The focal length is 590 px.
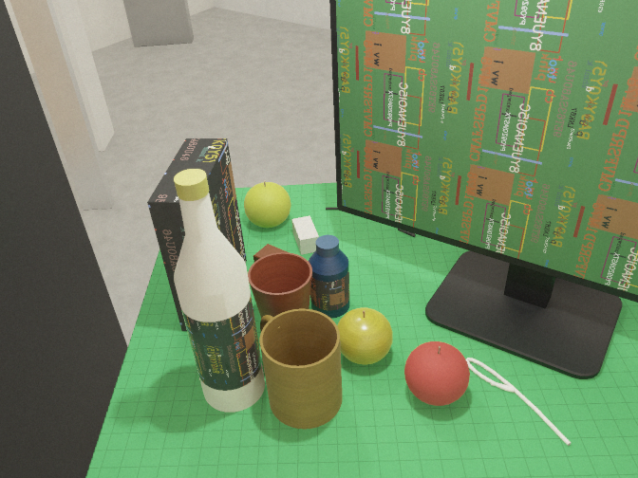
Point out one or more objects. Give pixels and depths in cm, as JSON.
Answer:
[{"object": "cup", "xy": [280, 280], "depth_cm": 79.2}, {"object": "bottle", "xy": [329, 278], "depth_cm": 76.5}, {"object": "monitor", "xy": [537, 158], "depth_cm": 67.1}]

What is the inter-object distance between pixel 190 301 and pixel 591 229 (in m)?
0.45

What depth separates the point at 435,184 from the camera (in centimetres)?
76.5

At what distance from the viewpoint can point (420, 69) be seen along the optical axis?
0.69 meters

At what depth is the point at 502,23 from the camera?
2.006 feet

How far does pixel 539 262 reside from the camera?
0.74 m

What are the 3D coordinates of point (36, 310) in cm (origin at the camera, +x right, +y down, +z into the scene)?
(-46.3, 11.7, 94.6)

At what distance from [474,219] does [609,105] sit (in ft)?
0.70

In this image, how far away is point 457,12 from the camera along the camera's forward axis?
63.0 centimetres

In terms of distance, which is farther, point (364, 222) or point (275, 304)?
point (364, 222)

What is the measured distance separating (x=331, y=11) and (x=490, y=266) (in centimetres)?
41.9

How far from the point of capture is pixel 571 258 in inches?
28.26

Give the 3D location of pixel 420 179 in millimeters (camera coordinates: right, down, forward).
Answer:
(131, -77, 773)

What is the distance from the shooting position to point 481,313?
0.79 meters

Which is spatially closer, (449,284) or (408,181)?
(408,181)

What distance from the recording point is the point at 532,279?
0.78 metres

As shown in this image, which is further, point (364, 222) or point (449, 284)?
point (364, 222)

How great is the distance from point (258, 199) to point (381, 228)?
20.5 centimetres
